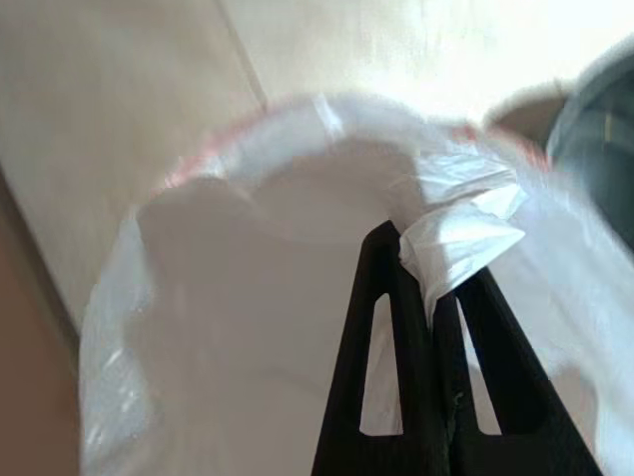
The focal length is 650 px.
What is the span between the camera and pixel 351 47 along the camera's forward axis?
2.019 ft

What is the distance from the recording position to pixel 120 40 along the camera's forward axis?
60.3 cm

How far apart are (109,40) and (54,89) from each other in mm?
66

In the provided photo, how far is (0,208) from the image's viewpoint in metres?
0.598

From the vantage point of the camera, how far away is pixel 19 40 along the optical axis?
0.598m

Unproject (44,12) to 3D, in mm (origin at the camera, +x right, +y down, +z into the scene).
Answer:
(-240, -199, 598)

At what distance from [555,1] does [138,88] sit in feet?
1.291

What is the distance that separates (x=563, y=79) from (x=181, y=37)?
1.166ft

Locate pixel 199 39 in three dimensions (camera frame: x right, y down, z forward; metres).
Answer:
(-0.106, -0.180, 0.607)

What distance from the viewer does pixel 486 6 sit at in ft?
1.986

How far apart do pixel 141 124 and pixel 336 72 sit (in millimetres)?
186

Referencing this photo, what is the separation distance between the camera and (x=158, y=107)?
608 millimetres

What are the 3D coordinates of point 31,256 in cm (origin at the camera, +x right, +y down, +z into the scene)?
(-26.1, 1.8, 61.0)

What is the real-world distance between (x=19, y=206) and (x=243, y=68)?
0.783ft

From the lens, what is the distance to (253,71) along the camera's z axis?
24.08 inches

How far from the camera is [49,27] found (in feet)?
1.965

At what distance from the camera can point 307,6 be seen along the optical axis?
0.610 metres
